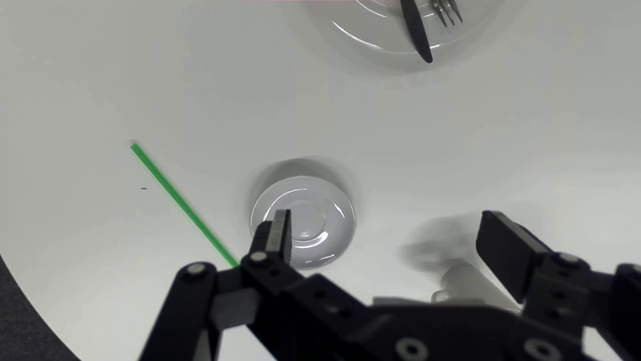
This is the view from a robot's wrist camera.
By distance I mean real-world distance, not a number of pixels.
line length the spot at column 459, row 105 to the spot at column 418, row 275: 10.1 inches.
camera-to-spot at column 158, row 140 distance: 17.0 inches.
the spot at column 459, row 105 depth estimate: 17.0 inches.
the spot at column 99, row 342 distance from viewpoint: 21.4 inches.
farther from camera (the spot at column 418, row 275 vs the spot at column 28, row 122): The spot at column 418, row 275.
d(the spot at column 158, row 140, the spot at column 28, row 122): 6.1 inches.
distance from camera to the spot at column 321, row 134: 17.2 inches.
